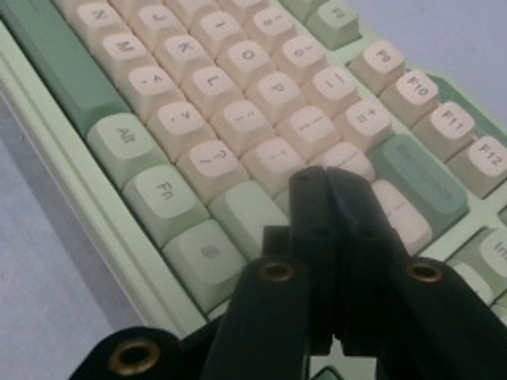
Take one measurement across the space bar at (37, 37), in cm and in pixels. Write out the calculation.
True span ≈ 1.7 cm
Endpoints: (23, 47), (64, 20)
Span in the image = √((64 - 23)² + (47 - 20)²) = 49 px
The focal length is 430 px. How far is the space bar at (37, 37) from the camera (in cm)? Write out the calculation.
Distance = focal length · true span / span in the image = 430 · 1.7 / 49 = 14.9 cm
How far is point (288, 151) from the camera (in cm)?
14.4
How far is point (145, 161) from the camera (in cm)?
13.1
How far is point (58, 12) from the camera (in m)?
0.162
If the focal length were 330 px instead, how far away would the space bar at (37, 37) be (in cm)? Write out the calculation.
Distance = focal length · true span / span in the image = 330 · 1.7 / 49 = 11.4 cm
